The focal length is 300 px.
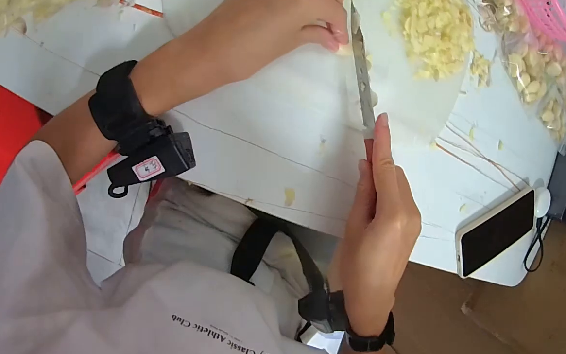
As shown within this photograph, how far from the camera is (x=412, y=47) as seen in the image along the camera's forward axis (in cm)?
25.4

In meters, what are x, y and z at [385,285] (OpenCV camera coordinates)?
(0.082, 0.090, 0.224)

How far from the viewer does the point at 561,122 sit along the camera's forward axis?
0.300 m

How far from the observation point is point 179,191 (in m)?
0.388

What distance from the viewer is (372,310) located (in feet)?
0.770

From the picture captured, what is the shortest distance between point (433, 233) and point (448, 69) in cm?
19.0

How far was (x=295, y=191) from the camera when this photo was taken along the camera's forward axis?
26.9 centimetres

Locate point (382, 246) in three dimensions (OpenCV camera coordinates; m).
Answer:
(0.073, 0.052, 0.208)

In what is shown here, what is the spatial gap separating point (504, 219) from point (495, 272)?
0.324 feet

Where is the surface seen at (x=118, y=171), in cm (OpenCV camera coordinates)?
(-13.0, -0.3, 20.9)

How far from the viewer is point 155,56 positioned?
0.182 m

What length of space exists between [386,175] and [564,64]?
35.7 centimetres

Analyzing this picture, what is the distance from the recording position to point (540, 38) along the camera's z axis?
26.8 cm

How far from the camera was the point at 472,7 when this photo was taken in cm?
26.2

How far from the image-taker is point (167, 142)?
200mm
